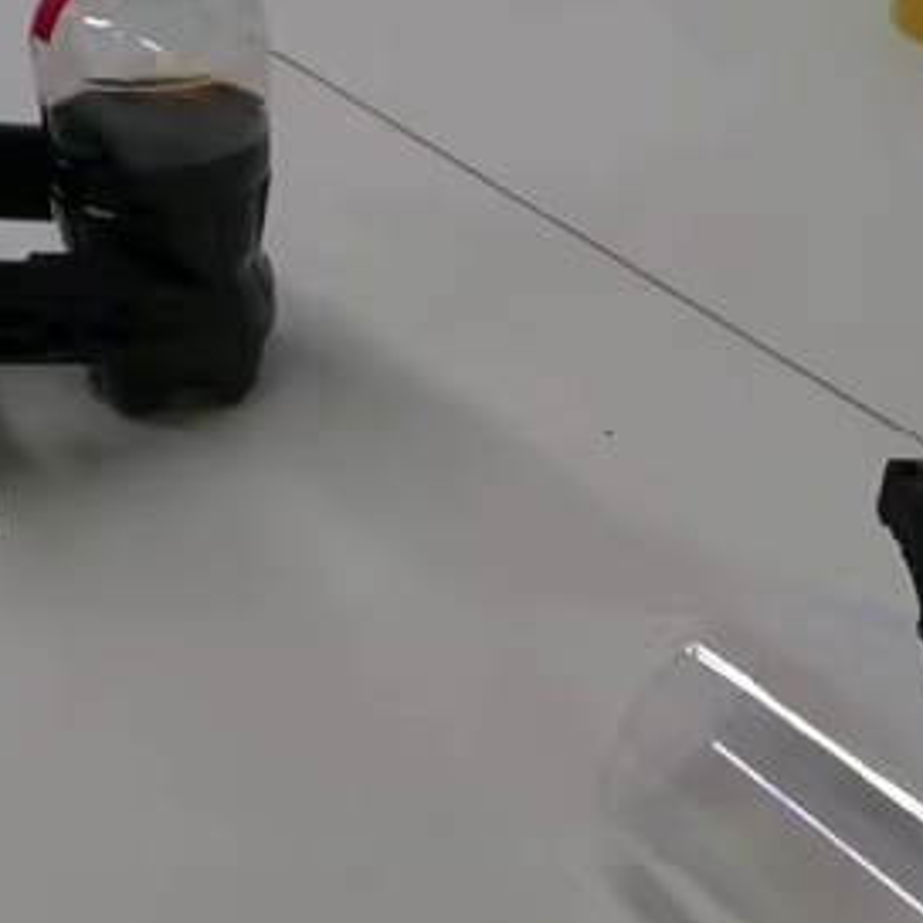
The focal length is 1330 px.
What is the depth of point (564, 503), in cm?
33.5
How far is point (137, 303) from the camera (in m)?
0.343
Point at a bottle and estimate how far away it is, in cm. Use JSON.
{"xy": [151, 28], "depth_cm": 31.9}
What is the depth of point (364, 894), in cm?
24.5
